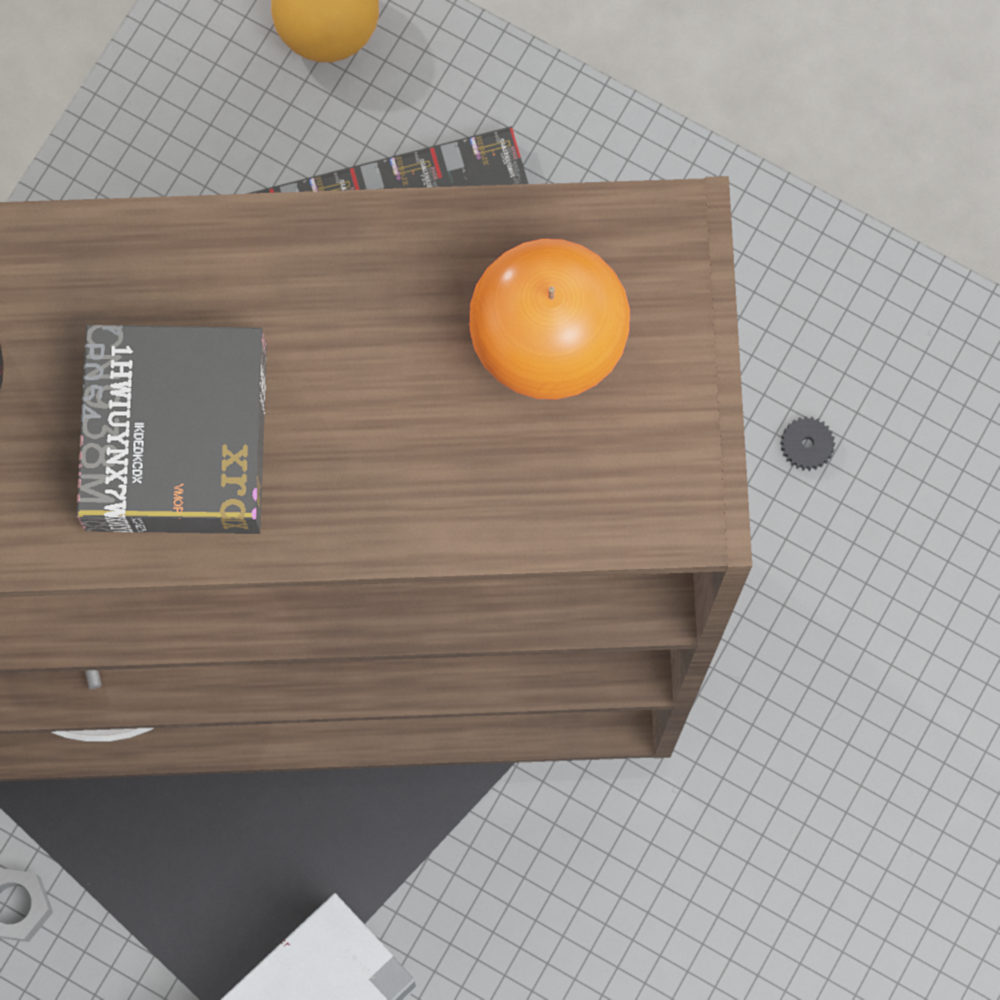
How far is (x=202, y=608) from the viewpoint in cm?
137.2

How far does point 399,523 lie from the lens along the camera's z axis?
1.205 m

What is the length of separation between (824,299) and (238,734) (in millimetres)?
448

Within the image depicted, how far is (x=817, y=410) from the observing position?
176.8 cm

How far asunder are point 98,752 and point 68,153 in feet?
1.247

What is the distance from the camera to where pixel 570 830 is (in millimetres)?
1706

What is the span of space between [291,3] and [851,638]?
0.515 metres

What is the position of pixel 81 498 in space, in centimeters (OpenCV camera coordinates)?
(-17.1, -0.1, 117.7)

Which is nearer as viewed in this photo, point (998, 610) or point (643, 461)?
point (643, 461)

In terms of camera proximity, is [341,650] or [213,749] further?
[213,749]

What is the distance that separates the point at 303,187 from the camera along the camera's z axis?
1.781 meters

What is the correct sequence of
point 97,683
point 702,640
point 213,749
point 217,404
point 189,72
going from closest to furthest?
1. point 217,404
2. point 702,640
3. point 97,683
4. point 213,749
5. point 189,72

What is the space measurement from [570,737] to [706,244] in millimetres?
537

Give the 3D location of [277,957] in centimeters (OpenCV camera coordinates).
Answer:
(-12.4, 25.5, 160.8)

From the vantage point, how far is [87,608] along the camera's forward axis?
4.502 feet

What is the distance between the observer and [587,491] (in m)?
1.209

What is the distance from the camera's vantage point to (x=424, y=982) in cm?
168.4
